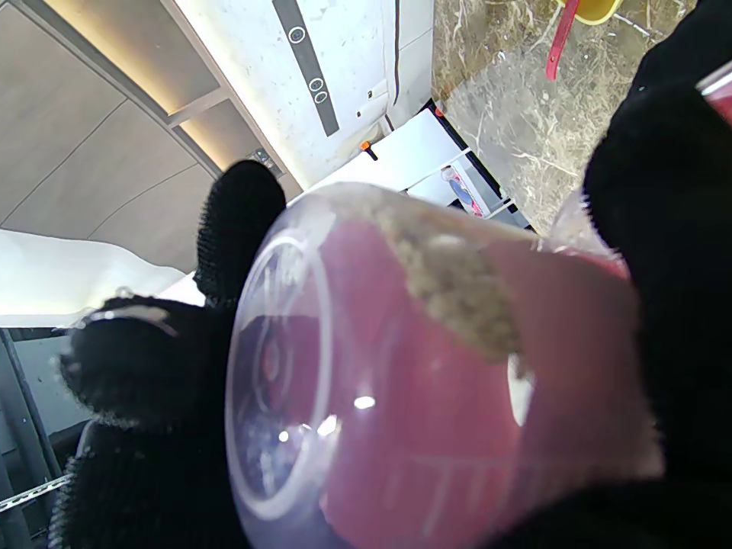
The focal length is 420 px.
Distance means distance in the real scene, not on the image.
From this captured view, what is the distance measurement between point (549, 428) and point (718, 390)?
0.064 feet

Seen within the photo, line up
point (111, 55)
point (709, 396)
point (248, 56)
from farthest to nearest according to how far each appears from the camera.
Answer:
point (248, 56), point (111, 55), point (709, 396)

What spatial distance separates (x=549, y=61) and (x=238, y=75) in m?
0.481

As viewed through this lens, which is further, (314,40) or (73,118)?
(314,40)

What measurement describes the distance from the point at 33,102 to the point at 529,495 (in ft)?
2.463

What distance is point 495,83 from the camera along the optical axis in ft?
2.324

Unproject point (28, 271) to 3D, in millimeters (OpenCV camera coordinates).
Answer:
(-645, -5, 754)

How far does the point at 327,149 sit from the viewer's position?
1021mm

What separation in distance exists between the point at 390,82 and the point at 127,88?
533mm

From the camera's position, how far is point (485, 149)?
3.049 feet

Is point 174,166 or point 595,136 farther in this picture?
point 174,166

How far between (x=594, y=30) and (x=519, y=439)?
0.530m

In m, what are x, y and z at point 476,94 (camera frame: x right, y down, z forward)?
(0.209, -0.342, 0.802)

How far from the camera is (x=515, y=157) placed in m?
0.815

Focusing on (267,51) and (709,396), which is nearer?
(709,396)

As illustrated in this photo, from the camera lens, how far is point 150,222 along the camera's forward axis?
36.20 inches

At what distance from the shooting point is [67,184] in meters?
0.704

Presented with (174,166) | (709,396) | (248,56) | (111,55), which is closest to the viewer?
(709,396)

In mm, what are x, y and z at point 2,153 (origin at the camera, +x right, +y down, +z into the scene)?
(-551, -184, 593)

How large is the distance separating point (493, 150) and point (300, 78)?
1.378 feet

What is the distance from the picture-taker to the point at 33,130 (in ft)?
1.936

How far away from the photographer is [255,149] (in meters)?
0.888

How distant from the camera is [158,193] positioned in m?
0.851
